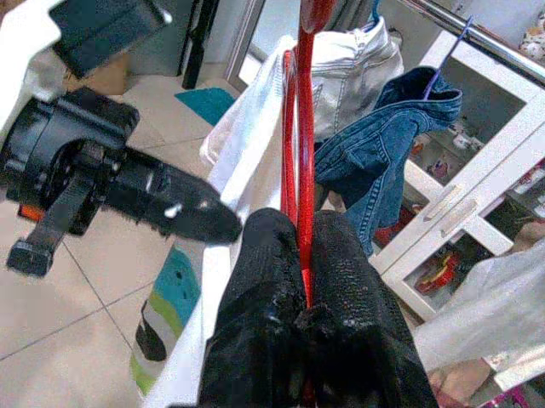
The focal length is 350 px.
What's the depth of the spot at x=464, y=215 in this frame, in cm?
101.4 cm

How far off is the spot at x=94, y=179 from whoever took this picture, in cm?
15.7 cm

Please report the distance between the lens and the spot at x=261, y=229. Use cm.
7.8 cm

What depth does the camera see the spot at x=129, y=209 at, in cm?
16.7 cm

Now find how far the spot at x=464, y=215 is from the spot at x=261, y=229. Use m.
1.096 m

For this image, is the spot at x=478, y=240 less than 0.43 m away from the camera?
Nope

